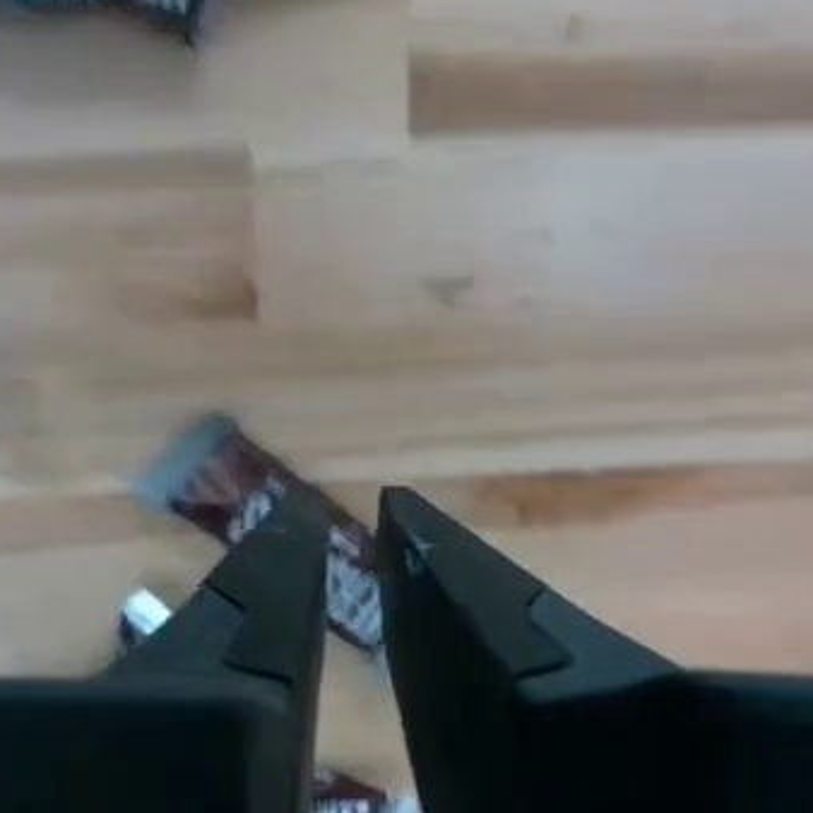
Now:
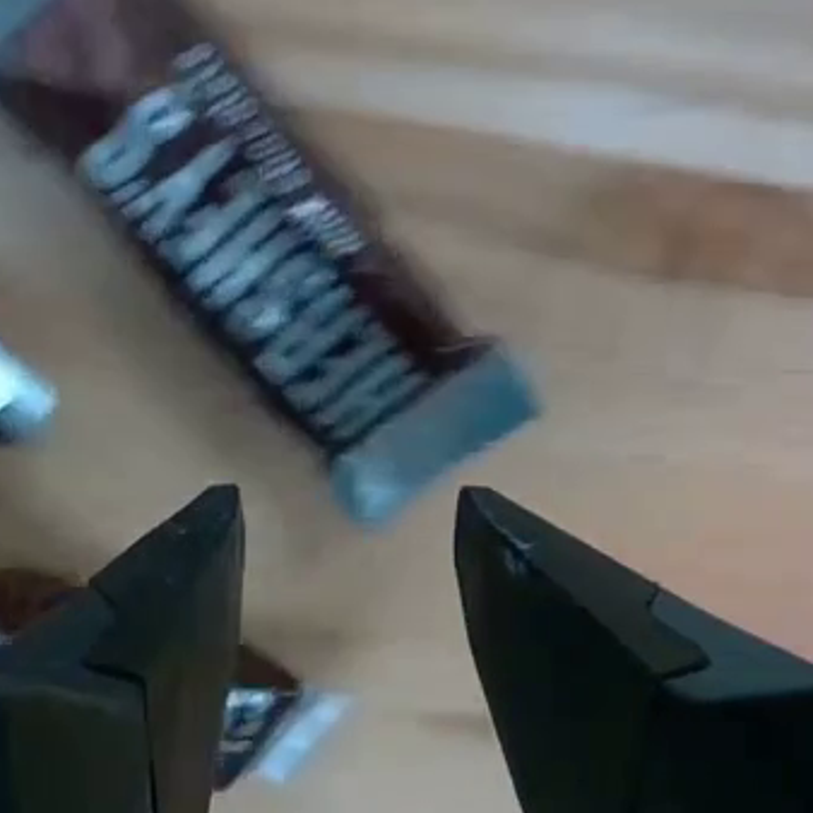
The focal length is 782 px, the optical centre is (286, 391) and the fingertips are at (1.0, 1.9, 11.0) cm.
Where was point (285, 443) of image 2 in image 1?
[347, 650]
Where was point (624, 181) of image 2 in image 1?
[488, 483]
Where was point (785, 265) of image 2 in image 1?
[583, 507]
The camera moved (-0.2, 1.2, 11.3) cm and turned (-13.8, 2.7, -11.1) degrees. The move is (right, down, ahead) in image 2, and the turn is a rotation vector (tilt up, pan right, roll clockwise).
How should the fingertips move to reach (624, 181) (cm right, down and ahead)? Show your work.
Same point in image 1: (488, 483)
Lens distortion: small
Without the rotation = (488, 483) rotated by (13.8, -2.7, 11.1) degrees = (445, 328)
Shift in x = 445 − 624 = -179 px
Pixels from centre = 445 − 286 = 159 px
Depth = (focal length × move right − pixels from centre × move ahead) / shift = (782 × (-0.2) − 159 × 11.3) / (-179) = (-156.4 − 1796.7) / (-179) = -1953.1 / (-179) = 10.9 cm
Right of the camera = (x − centre x) × depth / focal length = (624 − 286) × 10.9 / 782 = 4.7 cm
Down from the camera = (y − centre y) × depth / focal length = (181 − 391) × 10.9 / 782 = -2.9 cm
Offset = (right, down, depth) − fingertips = (4.7, -2.9, 10.9) − (1.0, 1.9, 11.0) = (3.7, -4.8, -0.1) cm
Between the fingers? no
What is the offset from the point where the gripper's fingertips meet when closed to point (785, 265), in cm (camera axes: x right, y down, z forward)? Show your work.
Same point in image 1: (583, 507)
Lens distortion: small
Without the rotation = (583, 507) rotated by (13.8, -2.7, 11.1) degrees = (529, 368)
Shift in x = 529 − 785 = -256 px
Pixels from centre = 529 − 286 = 243 px
Depth = (focal length × move right − pixels from centre × move ahead) / shift = (782 × (-0.2) − 243 × 11.3) / (-256) = (-156.4 − 2745.9) / (-256) = -2902.3 / (-256) = 11.3 cm
Right of the camera = (x − centre x) × depth / focal length = (785 − 286) × 11.3 / 782 = 7.2 cm
Down from the camera = (y − centre y) × depth / focal length = (265 − 391) × 11.3 / 782 = -1.8 cm
Offset = (right, down, depth) − fingertips = (7.2, -1.8, 11.3) − (1.0, 1.9, 11.0) = (6.2, -3.7, 0.3) cm
Between the fingers? no
